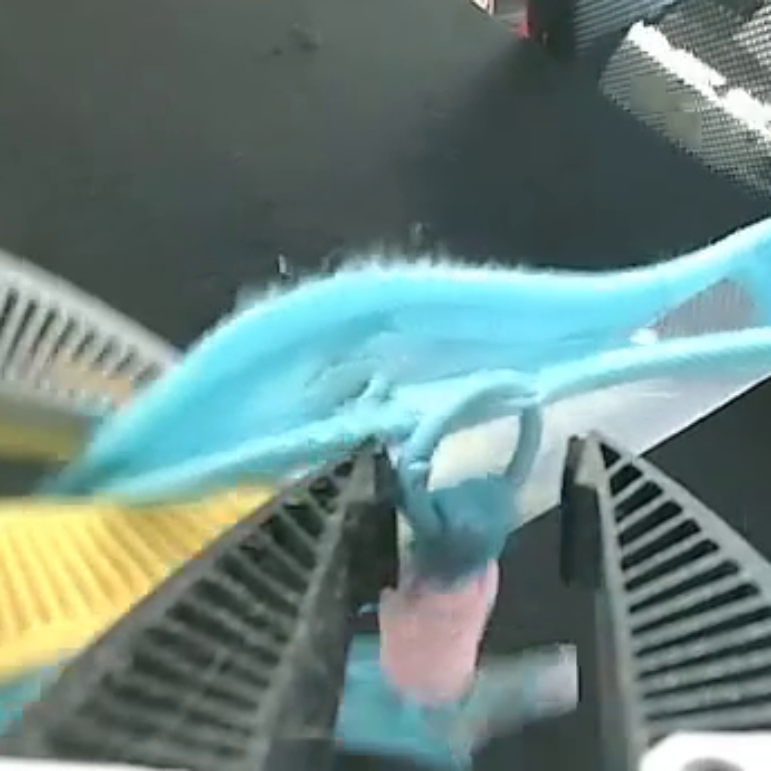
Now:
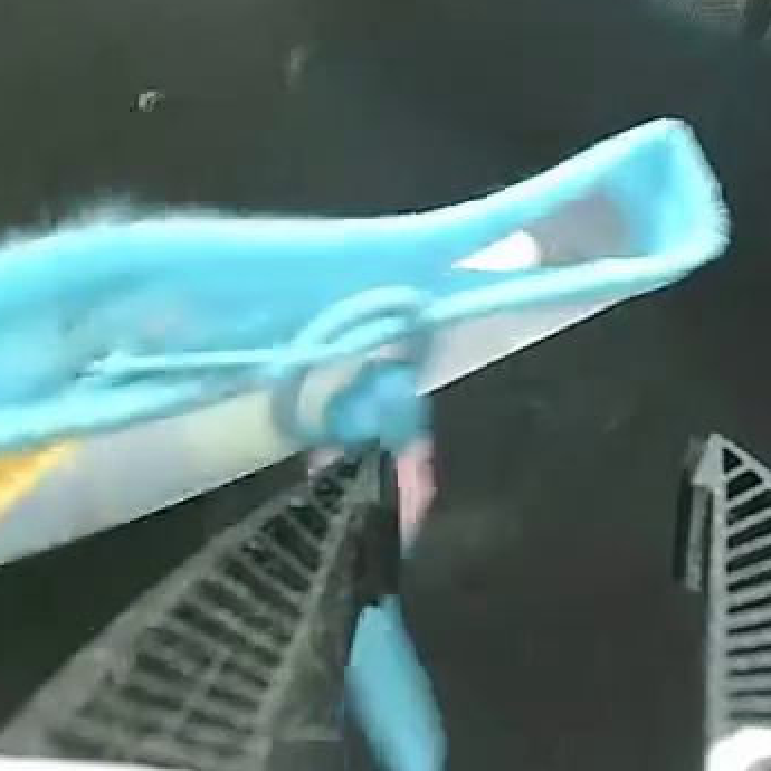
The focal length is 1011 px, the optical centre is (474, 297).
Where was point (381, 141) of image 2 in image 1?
hidden
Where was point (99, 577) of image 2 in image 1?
hidden
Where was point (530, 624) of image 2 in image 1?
out of view
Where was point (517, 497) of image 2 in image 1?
hidden
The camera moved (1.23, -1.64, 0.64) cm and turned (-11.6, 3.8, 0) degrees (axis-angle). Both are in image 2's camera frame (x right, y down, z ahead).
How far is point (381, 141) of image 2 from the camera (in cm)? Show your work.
Match in image 1: hidden, so can't triangulate
Estimated depth ≈ 40.9 cm
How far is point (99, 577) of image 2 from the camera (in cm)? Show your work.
Match in image 1: hidden, so can't triangulate
Estimated depth ≈ 29.4 cm
